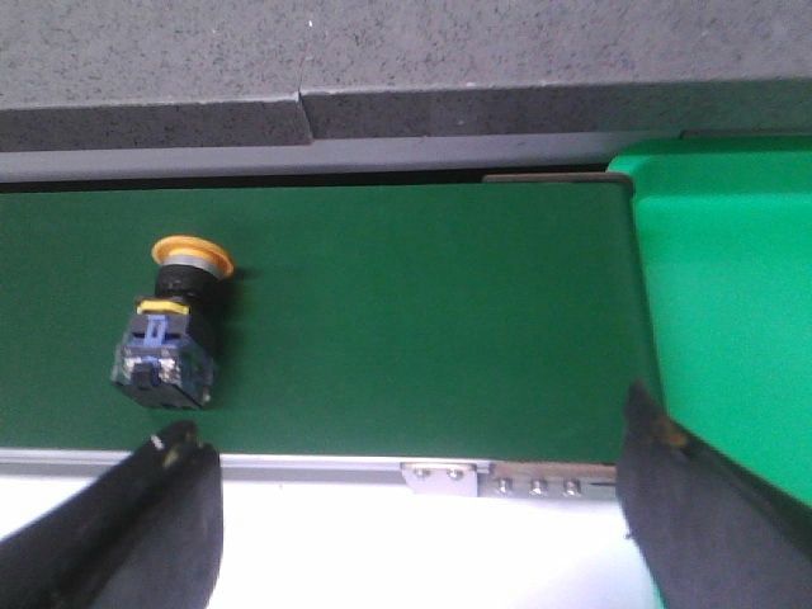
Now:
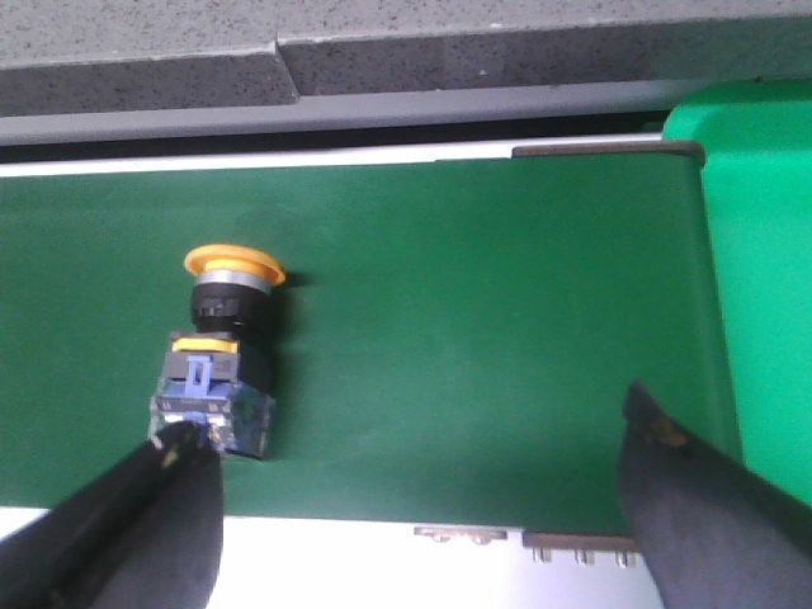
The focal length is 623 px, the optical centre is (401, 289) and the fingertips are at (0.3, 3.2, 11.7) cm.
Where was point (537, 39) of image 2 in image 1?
[502, 96]
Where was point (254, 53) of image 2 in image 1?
[281, 101]
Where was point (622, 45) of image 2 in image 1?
[568, 102]
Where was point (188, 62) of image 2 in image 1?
[228, 107]
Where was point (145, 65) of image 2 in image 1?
[192, 108]
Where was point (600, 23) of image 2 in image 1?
[550, 84]
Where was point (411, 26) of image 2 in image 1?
[405, 83]
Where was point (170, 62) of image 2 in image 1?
[213, 106]
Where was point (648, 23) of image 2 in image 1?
[587, 85]
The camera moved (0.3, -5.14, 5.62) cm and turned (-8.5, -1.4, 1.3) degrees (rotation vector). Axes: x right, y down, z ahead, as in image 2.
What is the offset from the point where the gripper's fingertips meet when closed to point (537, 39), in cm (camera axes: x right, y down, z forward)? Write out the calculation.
In image 1: (502, 96)
Lens distortion: small
Without the rotation = (502, 96) rotated by (8.5, 1.4, -1.3) degrees = (519, -15)
Disparity in y = -15 − 39 = -54 px
Pixels from centre = -15 − 289 = -304 px
Depth = (focal length × move down − pixels from centre × move ahead) ÷ disparity = (623 × (-5.14) − (-304) × 5.62) ÷ (-54) = (-3202.22 − (-1708.48)) ÷ (-54) = -1493.74 ÷ (-54) = 27.7 cm
Right of the camera = (x − centre x) × depth ÷ focal length = (537 − 401) × 27.7 ÷ 623 = 6.0 cm
Down from the camera = (y − centre y) × depth ÷ focal length = (39 − 289) × 27.7 ÷ 623 = -11.1 cm
Offset = (right, down, depth) − fingertips = (6.0, -11.1, 27.7) − (0.3, 3.2, 11.7) = (5.7, -14.3, 16.0) cm
If I closed now, would that point be between the fingertips? no
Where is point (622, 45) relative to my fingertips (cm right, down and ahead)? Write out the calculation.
In image 1: (568, 102)
Lens distortion: small
Without the rotation = (568, 102) rotated by (8.5, 1.4, -1.3) degrees = (589, -10)
Disparity in y = -10 − 45 = -55 px
Pixels from centre = -10 − 289 = -299 px
Depth = (focal length × move down − pixels from centre × move ahead) ÷ disparity = (623 × (-5.14) − (-299) × 5.62) ÷ (-55) = (-3202.22 − (-1680.38)) ÷ (-55) = -1521.84 ÷ (-55) = 27.7 cm
Right of the camera = (x − centre x) × depth ÷ focal length = (622 − 401) × 27.7 ÷ 623 = 9.8 cm
Down from the camera = (y − centre y) × depth ÷ focal length = (45 − 289) × 27.7 ÷ 623 = -10.8 cm
Offset = (right, down, depth) − fingertips = (9.8, -10.8, 27.7) − (0.3, 3.2, 11.7) = (9.5, -14.0, 16.0) cm
If I closed now, would that point be between the fingertips? no
